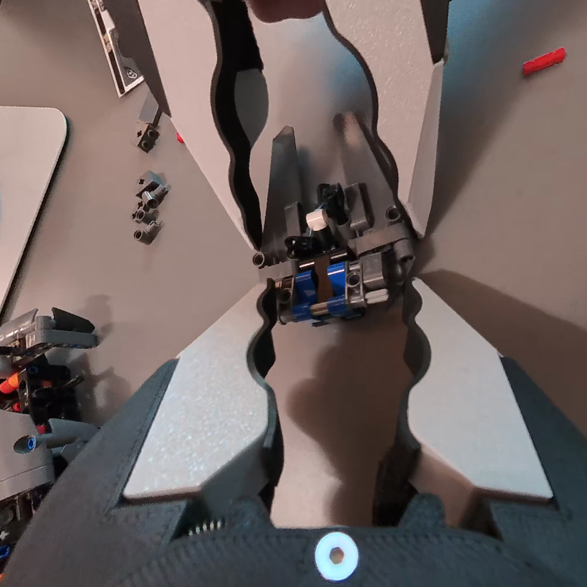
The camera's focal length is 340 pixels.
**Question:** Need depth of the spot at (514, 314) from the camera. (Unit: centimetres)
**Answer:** 12.5 cm

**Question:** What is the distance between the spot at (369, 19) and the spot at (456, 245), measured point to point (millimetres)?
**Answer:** 86 mm

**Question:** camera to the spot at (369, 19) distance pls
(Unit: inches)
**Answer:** 4.0 in

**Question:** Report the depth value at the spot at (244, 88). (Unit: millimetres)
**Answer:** 157 mm

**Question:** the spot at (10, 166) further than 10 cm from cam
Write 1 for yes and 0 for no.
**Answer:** 1

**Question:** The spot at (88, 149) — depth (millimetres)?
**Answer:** 287 mm

